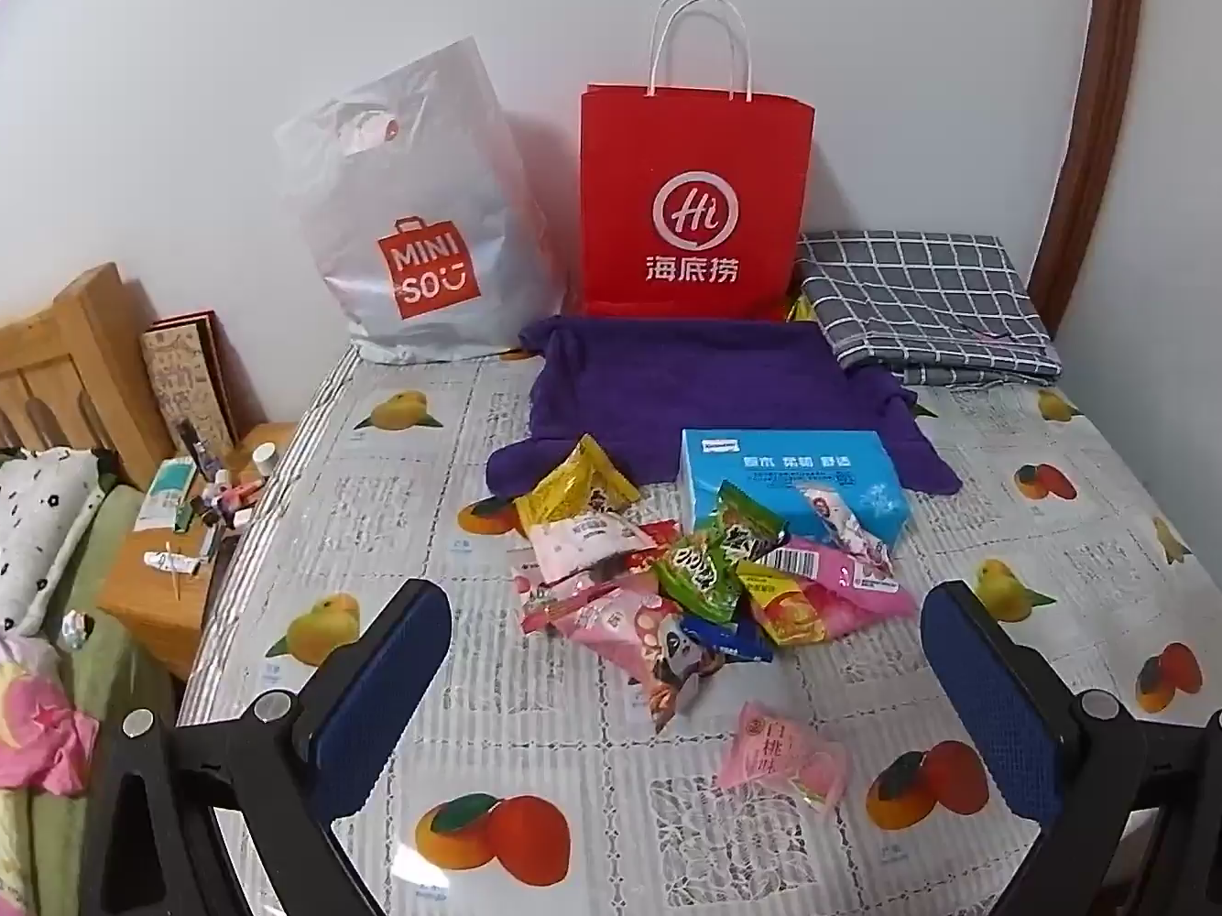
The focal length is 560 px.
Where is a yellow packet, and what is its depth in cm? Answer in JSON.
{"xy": [583, 484], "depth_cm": 38.5}
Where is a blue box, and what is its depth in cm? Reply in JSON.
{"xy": [760, 463], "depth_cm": 38.7}
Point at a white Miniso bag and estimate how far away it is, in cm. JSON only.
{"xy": [414, 207], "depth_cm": 44.5}
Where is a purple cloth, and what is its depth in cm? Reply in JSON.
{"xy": [623, 380], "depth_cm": 55.3}
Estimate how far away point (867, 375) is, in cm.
54.7
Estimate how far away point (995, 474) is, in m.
0.486
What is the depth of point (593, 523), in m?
0.365
